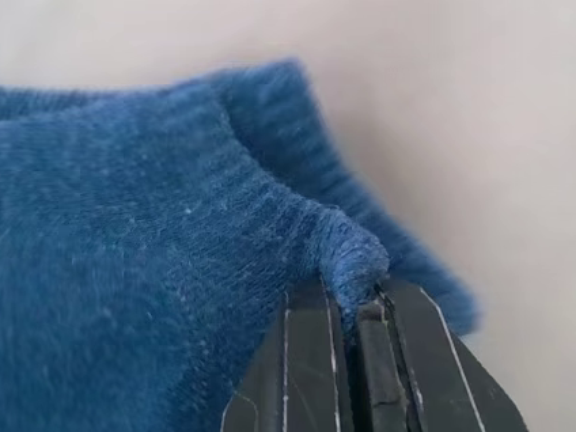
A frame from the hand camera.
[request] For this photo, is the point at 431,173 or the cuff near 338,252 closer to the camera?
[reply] cuff near 338,252
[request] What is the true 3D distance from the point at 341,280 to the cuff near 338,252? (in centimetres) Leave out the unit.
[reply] 0.7
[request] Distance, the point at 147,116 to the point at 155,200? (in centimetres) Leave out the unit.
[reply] 1.7
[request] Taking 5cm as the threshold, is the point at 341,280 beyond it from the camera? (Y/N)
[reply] Y
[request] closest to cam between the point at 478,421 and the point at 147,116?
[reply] point at 478,421
